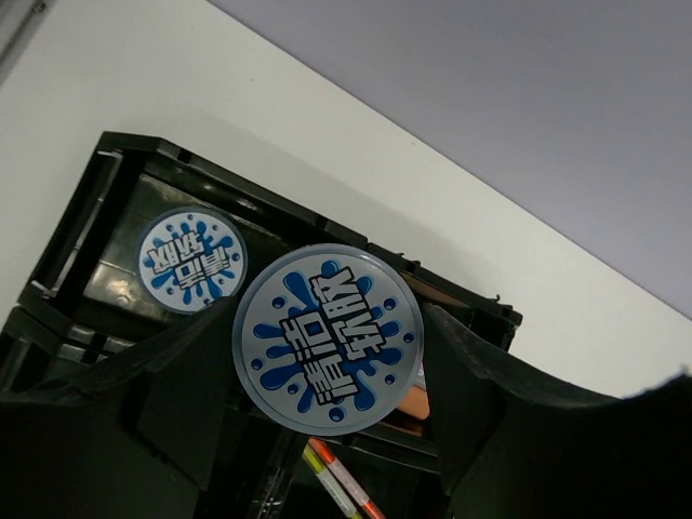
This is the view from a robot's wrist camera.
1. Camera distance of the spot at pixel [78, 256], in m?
Depth: 0.260 meters.
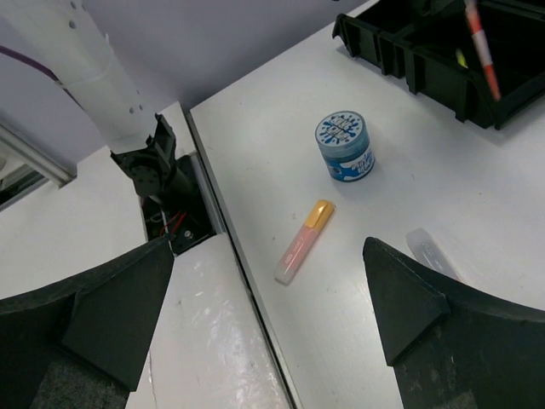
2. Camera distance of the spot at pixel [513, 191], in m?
Depth: 0.362 meters.
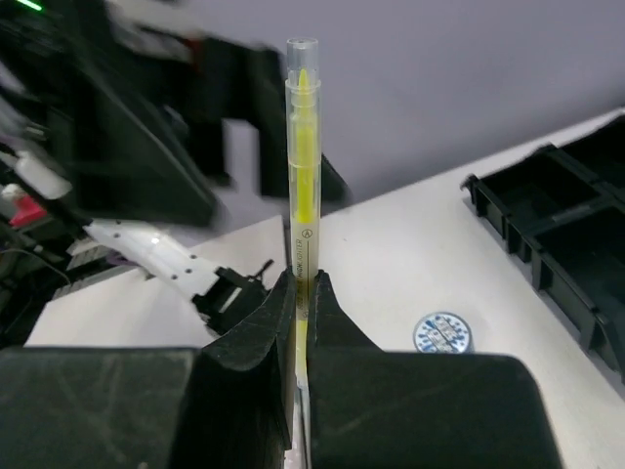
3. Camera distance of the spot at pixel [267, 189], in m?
Depth: 0.253 meters.
